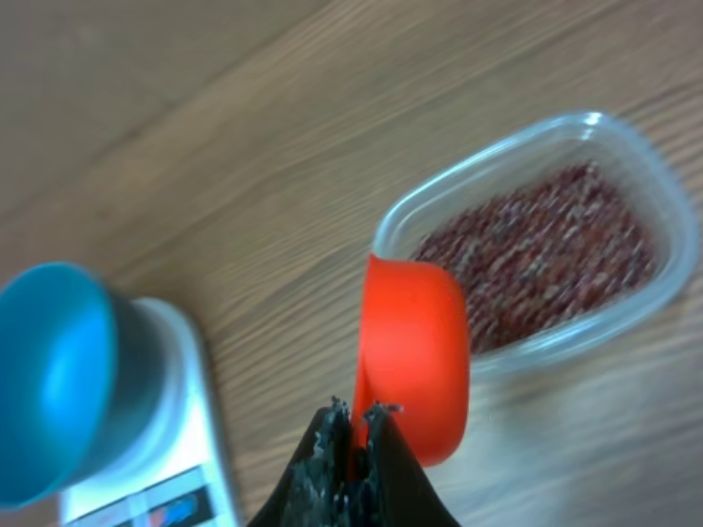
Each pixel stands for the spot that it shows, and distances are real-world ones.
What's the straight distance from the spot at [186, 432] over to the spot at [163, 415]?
2.2 centimetres
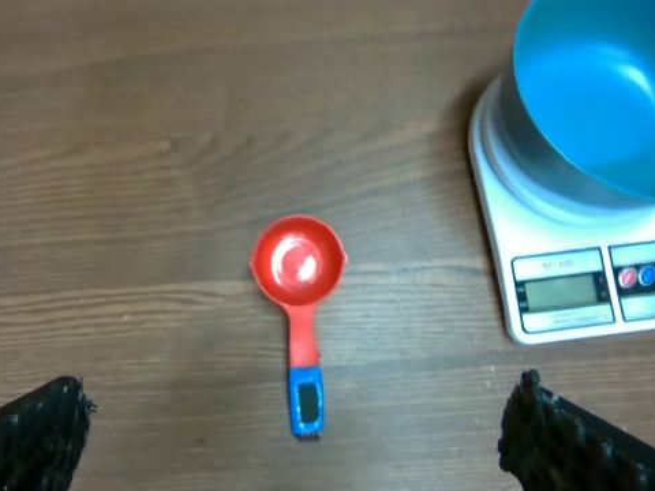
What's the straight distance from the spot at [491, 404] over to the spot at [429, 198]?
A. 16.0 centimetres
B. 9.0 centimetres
A. 16.0 centimetres
